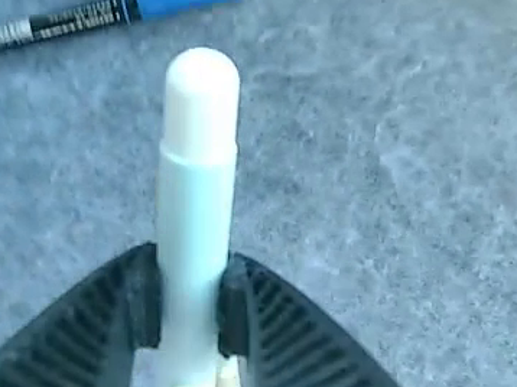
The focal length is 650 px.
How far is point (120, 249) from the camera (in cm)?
24.7
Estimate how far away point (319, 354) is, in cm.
9.6
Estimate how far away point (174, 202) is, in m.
0.110
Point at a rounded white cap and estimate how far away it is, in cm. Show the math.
Location: (204, 83)
Edge pixels: (198, 162), (204, 48)
Size in pixels = sqrt((204 - 198)^2 + (162 - 48)^2) = 114 px
True size ≈ 1.8 cm
Depth = focal length * true size / size in pixels = 650 * 1.8 / 114 = 10.3 cm
